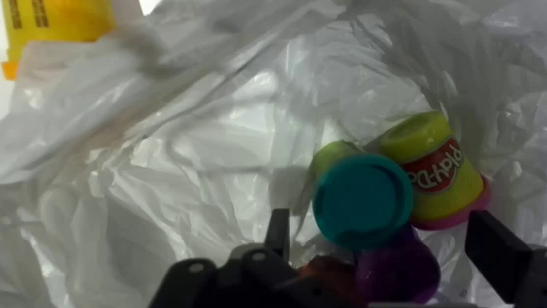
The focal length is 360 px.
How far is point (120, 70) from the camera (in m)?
0.119
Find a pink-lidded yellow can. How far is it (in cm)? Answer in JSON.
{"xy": [419, 143], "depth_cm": 19.1}
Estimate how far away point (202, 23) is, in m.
0.124
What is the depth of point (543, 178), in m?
0.192
